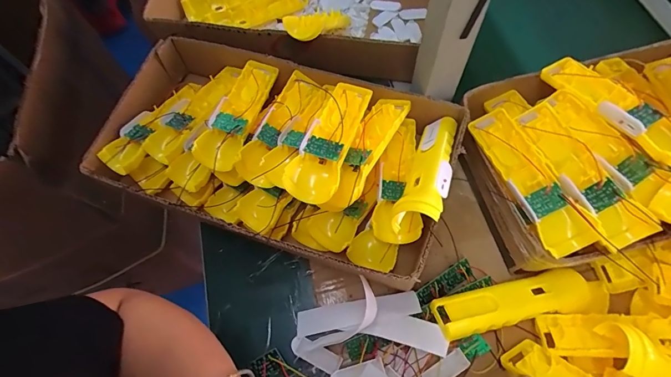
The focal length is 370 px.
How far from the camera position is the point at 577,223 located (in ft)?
1.171

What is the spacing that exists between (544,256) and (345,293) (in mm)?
209

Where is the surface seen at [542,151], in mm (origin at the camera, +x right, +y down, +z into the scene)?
(217, -39, 386)

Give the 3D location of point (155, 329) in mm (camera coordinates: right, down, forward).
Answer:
(-136, 106, 277)

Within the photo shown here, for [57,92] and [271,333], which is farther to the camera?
[57,92]

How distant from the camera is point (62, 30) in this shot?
0.696m

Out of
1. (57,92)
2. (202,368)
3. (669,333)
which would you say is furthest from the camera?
(57,92)

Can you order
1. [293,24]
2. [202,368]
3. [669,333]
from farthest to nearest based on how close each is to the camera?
[293,24]
[669,333]
[202,368]

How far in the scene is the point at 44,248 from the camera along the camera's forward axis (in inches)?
19.98

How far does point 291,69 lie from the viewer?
46.3 centimetres

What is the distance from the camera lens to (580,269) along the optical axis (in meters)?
0.433

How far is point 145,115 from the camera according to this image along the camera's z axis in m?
0.461

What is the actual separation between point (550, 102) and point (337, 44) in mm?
268

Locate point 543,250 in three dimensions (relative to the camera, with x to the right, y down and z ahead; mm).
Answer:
(200, 60, 353)

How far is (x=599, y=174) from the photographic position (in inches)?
14.08

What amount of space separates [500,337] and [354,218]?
0.656ft

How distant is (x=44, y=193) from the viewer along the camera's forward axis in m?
0.490

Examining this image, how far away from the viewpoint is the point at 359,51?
0.501 metres

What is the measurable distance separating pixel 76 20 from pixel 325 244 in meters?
0.711

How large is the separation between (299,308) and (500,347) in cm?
21.9

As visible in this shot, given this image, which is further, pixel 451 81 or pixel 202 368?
pixel 451 81

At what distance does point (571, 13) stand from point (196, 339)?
2.765 feet

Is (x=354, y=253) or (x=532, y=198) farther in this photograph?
(x=354, y=253)
